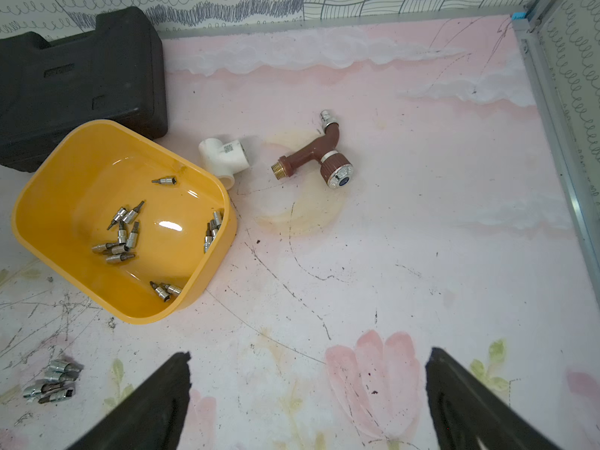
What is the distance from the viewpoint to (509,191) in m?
0.317

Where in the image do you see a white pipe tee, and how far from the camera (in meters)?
[225, 158], 0.325 meters

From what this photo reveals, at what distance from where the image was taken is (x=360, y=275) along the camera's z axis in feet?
1.008

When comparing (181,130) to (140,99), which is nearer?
(140,99)

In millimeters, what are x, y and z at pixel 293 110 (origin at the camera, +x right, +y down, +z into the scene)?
(-10, -162, 377)

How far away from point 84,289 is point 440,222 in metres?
0.407

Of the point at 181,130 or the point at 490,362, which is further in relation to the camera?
the point at 181,130

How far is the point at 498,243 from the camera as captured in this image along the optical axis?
0.990 ft

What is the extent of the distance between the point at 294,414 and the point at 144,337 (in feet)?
0.647

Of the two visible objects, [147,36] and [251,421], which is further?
[147,36]

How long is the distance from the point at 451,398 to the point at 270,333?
0.245m

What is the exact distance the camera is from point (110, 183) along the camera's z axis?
366 millimetres

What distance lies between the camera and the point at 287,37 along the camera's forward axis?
0.415 meters

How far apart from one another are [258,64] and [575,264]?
0.498 meters

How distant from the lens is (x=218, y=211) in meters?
0.341

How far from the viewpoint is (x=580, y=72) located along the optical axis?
1.181ft

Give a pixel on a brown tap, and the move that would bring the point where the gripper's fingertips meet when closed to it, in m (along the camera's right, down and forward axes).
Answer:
(318, 156), offset (0.023, -0.133, 0.235)

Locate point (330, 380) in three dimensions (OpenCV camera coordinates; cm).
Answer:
(3.4, 16.0, 28.2)

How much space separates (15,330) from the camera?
0.328 metres
